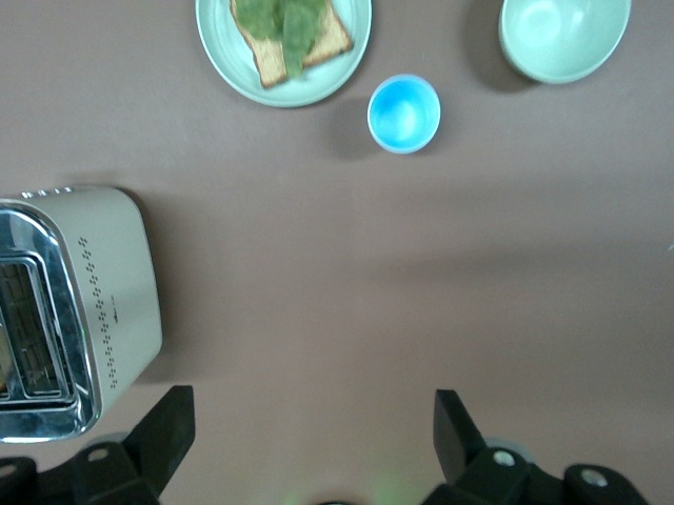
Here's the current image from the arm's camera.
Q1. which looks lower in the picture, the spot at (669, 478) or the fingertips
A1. The spot at (669, 478)

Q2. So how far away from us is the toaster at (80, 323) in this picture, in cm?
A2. 39.1 centimetres

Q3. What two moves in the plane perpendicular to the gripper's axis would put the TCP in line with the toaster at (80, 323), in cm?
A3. Left 24.1 centimetres, down 2.2 centimetres

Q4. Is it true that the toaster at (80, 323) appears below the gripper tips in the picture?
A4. No

